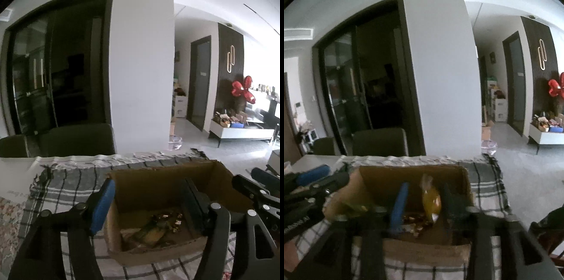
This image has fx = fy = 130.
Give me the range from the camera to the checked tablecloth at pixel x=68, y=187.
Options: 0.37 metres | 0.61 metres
0.37 metres

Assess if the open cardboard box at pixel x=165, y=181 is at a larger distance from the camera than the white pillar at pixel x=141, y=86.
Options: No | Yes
No

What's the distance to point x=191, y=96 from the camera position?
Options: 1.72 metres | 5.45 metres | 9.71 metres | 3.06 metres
3.06 metres

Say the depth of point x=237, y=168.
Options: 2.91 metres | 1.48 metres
1.48 metres

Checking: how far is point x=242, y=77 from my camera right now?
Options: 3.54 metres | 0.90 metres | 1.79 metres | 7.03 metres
1.79 metres

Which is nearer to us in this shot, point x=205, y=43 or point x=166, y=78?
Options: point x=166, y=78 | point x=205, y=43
point x=166, y=78

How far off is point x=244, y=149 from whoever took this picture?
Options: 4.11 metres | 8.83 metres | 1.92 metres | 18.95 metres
1.92 metres

